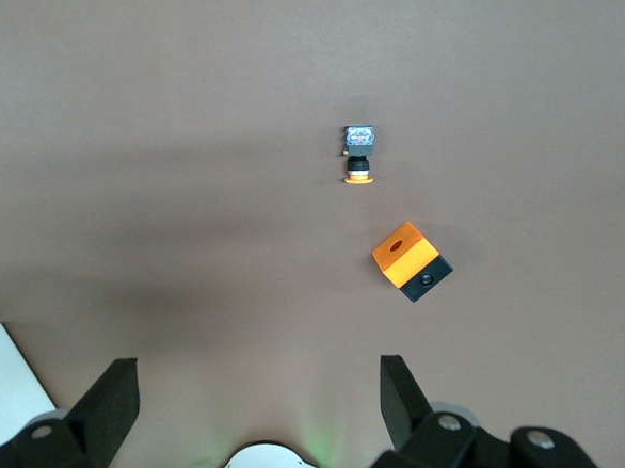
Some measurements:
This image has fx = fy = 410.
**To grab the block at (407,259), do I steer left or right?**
right

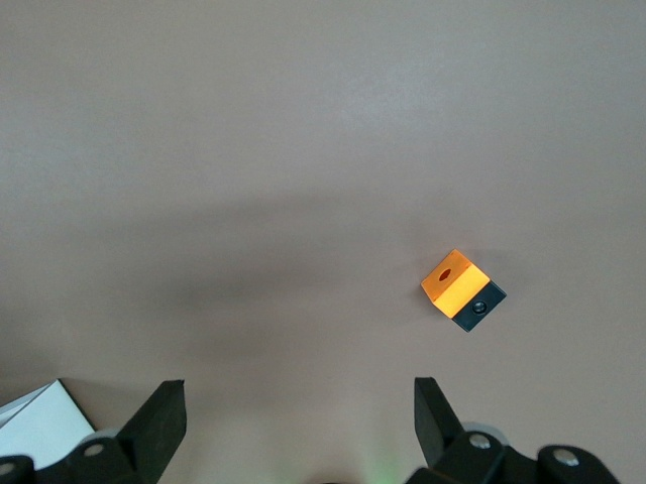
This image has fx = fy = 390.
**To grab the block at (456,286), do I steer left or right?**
right

